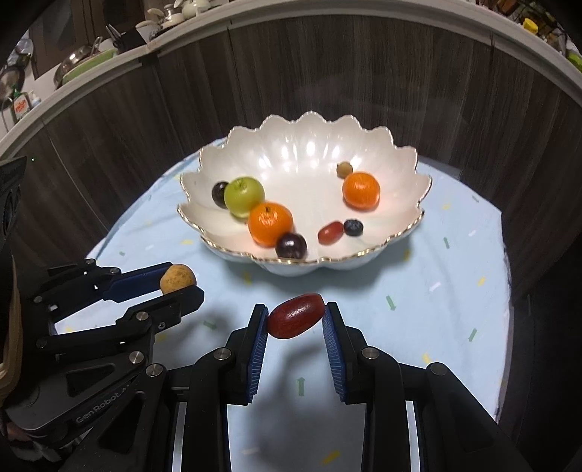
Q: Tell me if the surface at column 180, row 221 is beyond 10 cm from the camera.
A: yes
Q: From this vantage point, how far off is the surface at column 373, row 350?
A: About 7.7 cm from the camera.
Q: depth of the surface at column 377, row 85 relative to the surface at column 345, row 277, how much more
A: 16.4 cm.
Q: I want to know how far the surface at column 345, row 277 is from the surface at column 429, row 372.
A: It's about 16.1 cm.
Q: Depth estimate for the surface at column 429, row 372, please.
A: 5.9 cm, roughly.
